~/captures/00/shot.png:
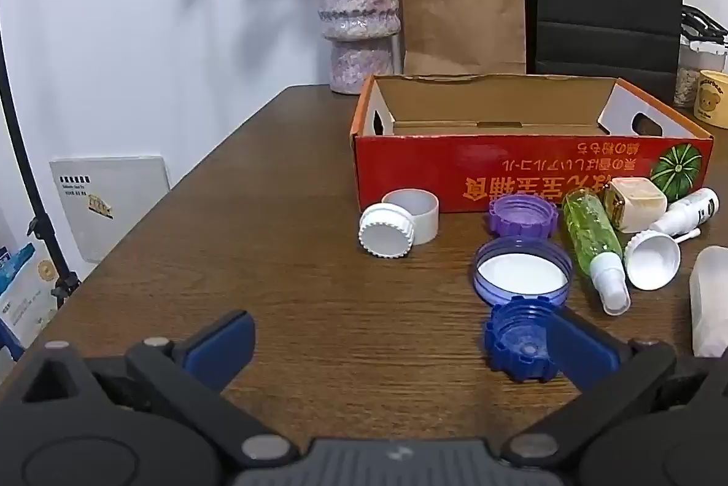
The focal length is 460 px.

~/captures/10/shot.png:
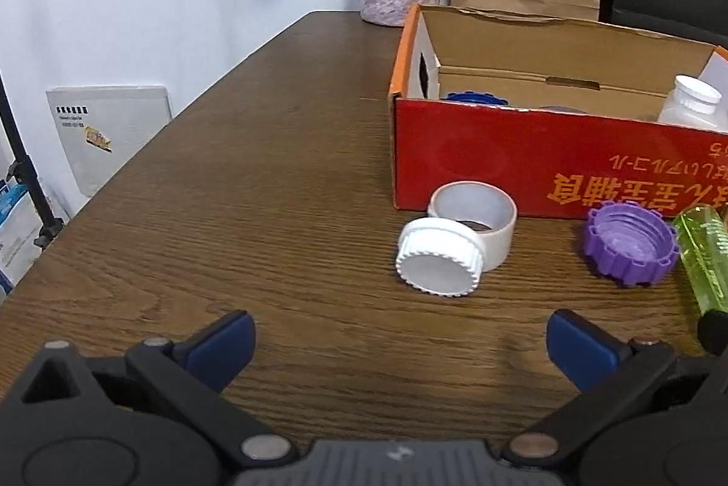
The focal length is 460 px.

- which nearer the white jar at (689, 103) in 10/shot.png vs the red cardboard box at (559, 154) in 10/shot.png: The red cardboard box
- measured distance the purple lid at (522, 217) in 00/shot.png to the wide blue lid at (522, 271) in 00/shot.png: 5.2 cm
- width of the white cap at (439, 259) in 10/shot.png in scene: 3.8 cm
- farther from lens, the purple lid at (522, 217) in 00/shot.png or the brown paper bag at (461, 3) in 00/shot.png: The brown paper bag
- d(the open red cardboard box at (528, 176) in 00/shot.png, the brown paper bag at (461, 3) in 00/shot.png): 45.4 cm
